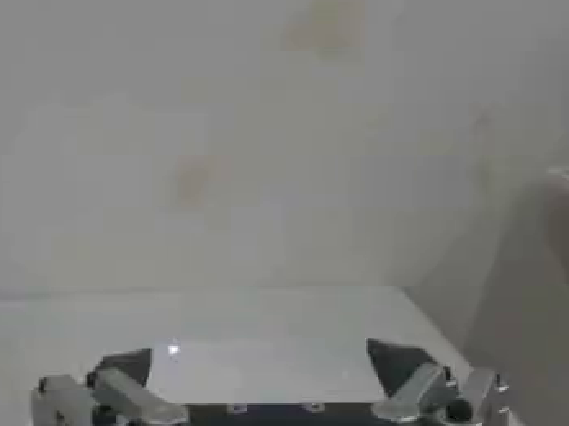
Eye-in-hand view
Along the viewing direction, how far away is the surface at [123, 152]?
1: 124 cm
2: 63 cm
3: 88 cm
2

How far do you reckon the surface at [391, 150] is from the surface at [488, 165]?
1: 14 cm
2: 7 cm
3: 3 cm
1

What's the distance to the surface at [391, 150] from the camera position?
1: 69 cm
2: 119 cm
1

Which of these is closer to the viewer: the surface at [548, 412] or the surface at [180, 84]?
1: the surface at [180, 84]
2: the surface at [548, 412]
1

